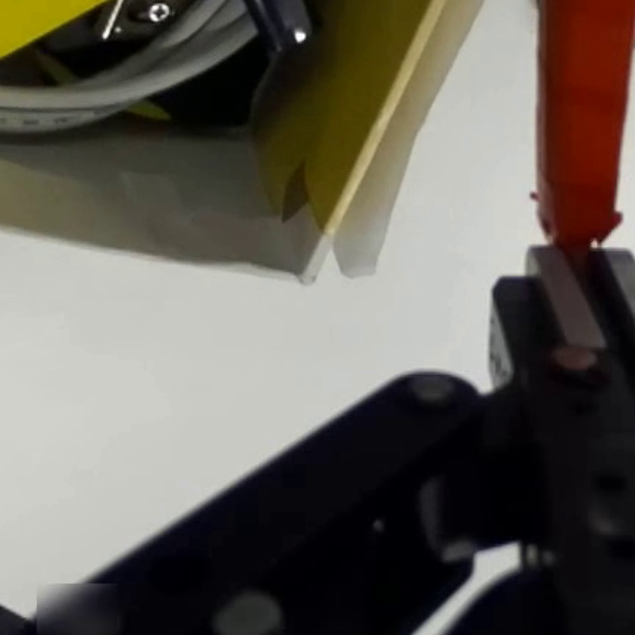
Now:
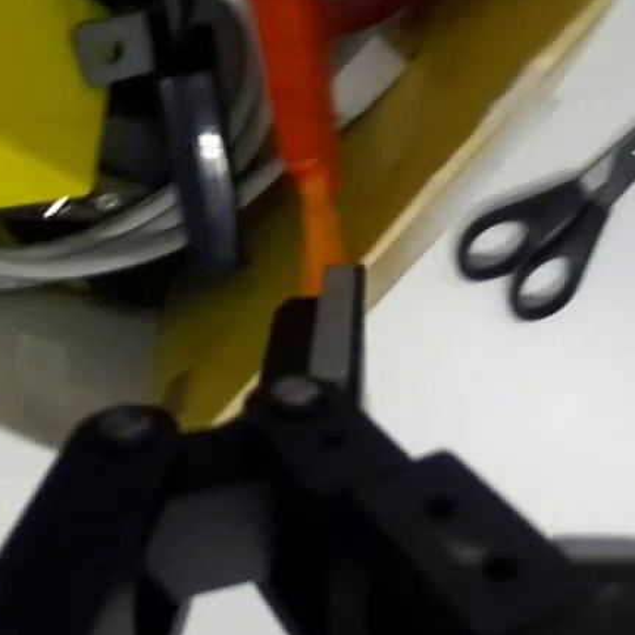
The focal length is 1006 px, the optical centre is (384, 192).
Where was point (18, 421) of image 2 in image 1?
[147, 245]
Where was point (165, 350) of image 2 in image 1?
[269, 160]
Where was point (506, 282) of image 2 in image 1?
hidden
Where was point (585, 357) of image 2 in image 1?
out of view
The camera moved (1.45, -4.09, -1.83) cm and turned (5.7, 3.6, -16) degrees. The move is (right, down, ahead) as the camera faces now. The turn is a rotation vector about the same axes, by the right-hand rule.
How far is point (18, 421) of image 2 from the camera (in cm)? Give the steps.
Match in image 1: (147, 245)
Lens distortion: small
With the camera's turn undone = (147, 245) rotated by (-5.7, -3.6, 16) degrees = (58, 268)
Shift in y = 268 - 421 = -153 px
Pixels from centre = 268 - 192 = 76 px
Depth = (focal length × move down - pixels from centre × move ahead) / shift = (1006 × (-4.09) - 76 × (-1.83)) / (-153) = (-4114.54 - (-139.08)) / (-153) = -3975.46 / (-153) = 26.0 cm
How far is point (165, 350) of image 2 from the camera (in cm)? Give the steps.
Match in image 1: (269, 160)
Lens distortion: small
With the camera's turn undone = (269, 160) rotated by (-5.7, -3.6, 16) degrees = (205, 219)
Shift in y = 219 - 350 = -131 px
Pixels from centre = 219 - 192 = 27 px
Depth = (focal length × move down - pixels from centre × move ahead) / shift = (1006 × (-4.09) - 27 × (-1.83)) / (-131) = (-4114.54 - (-49.41)) / (-131) = -4065.13 / (-131) = 31.0 cm
